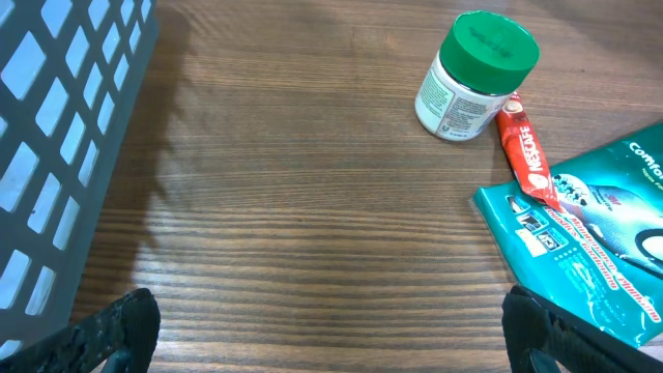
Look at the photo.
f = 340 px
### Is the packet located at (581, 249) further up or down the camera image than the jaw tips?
up

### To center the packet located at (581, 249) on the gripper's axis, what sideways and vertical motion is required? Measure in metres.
0.178 m right, 0.072 m down

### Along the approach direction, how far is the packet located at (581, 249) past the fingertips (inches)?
4.9 in

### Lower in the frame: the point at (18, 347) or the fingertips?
the point at (18, 347)

